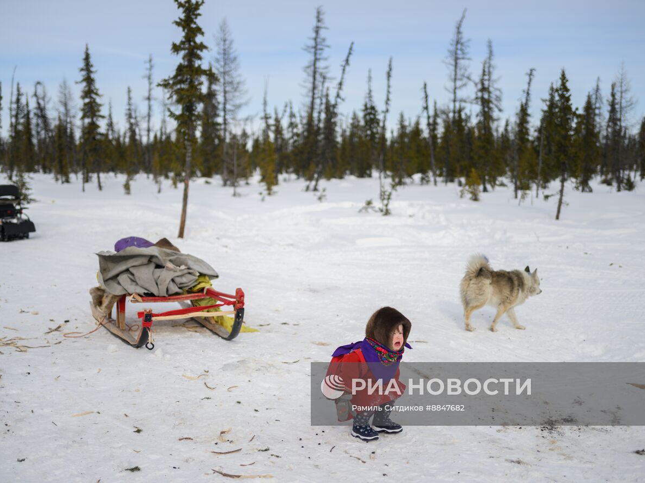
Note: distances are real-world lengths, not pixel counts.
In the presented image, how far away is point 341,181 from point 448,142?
1089 centimetres

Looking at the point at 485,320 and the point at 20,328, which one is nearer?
the point at 20,328

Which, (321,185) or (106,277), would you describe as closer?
(106,277)

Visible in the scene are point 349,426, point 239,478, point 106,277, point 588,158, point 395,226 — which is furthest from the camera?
point 588,158

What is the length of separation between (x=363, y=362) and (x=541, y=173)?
36.8m

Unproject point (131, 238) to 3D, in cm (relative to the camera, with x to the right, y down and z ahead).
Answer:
(-329, -6, 773)

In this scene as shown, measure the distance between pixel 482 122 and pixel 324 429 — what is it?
122 feet

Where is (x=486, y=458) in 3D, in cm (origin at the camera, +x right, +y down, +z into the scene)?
(143, 190, 400)

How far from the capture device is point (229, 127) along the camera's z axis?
1699 inches

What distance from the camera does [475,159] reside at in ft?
124

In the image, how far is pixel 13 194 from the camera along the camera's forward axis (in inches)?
634

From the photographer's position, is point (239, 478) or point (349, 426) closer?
point (239, 478)

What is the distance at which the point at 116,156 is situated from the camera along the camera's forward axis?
6048cm

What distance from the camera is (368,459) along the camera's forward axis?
3.93 metres

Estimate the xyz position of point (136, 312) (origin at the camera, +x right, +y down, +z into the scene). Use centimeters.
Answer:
(-343, 132, 827)

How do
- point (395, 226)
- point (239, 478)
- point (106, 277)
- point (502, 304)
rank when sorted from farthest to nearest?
1. point (395, 226)
2. point (502, 304)
3. point (106, 277)
4. point (239, 478)

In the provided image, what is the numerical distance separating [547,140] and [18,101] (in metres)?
56.7

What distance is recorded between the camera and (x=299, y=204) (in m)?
28.6

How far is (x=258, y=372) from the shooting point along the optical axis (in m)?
5.70

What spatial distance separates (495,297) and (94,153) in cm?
3906

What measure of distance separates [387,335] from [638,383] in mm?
4010

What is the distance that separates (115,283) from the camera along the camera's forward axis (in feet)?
21.3

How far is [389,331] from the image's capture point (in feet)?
13.0
